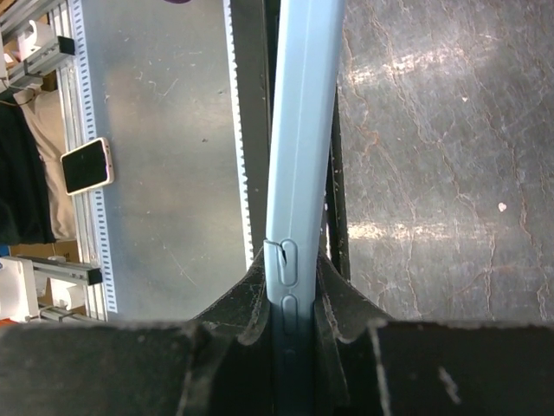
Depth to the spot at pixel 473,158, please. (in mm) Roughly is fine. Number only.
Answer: 316
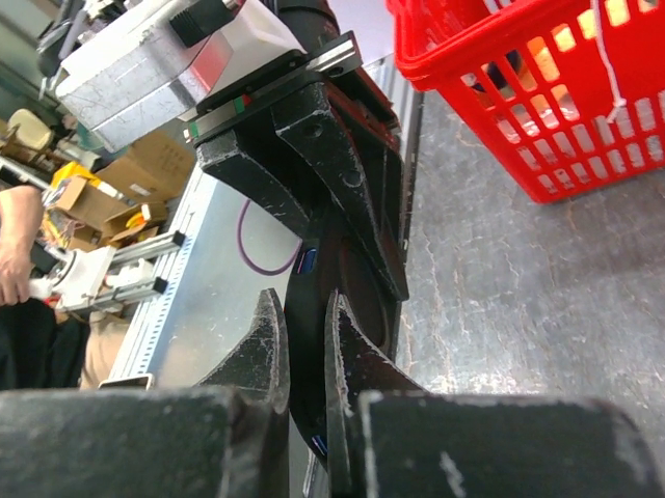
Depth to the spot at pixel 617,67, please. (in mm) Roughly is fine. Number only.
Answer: 317
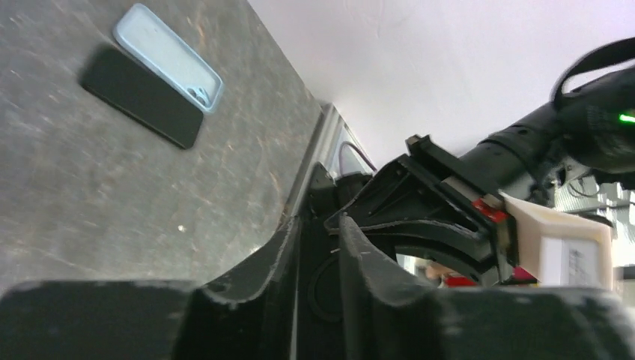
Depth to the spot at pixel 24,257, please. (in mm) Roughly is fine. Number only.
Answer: 283
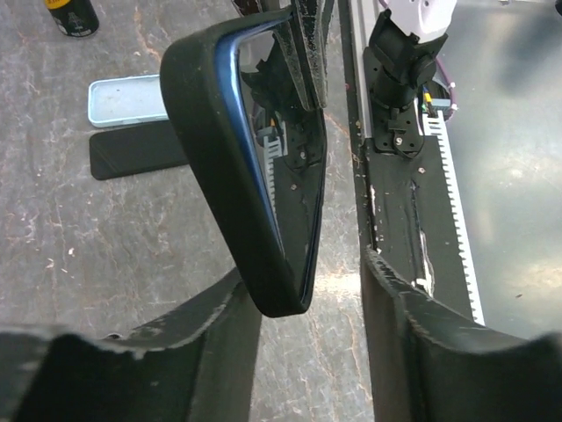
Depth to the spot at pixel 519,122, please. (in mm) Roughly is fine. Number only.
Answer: 570
